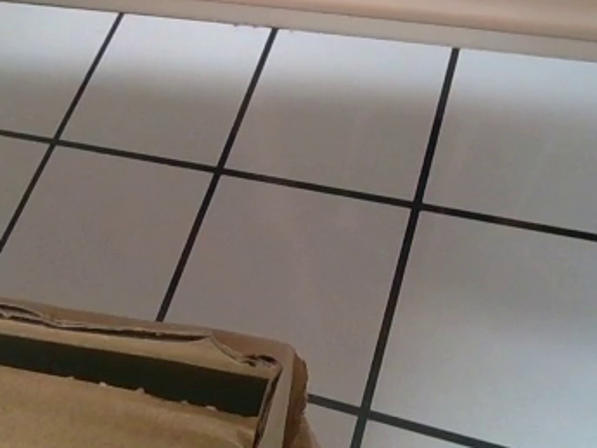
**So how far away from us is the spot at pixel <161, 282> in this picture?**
12.6 in

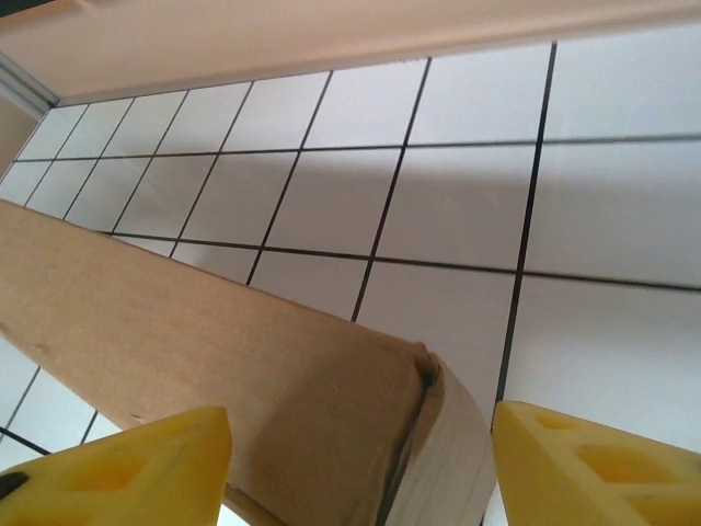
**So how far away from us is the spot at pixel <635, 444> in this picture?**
2.7 in

